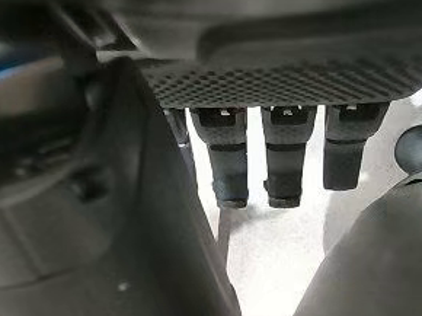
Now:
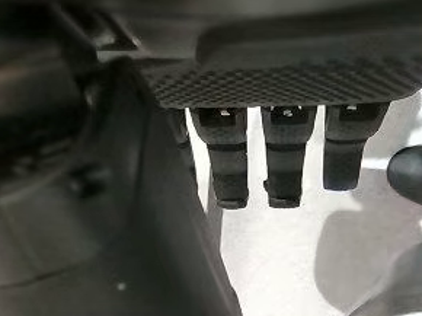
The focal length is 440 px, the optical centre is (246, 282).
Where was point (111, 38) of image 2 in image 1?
on the gripper
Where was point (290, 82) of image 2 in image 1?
on the gripper
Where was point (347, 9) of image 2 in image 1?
on the gripper
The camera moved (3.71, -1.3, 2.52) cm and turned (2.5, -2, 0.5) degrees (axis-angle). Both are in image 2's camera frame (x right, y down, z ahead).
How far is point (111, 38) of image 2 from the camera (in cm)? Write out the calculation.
Match in image 1: it moves with the camera, so can't triangulate
Depth ≈ 5.1 cm
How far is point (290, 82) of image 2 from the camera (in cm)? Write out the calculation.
Match in image 1: it moves with the camera, so can't triangulate
Depth ≈ 7.0 cm
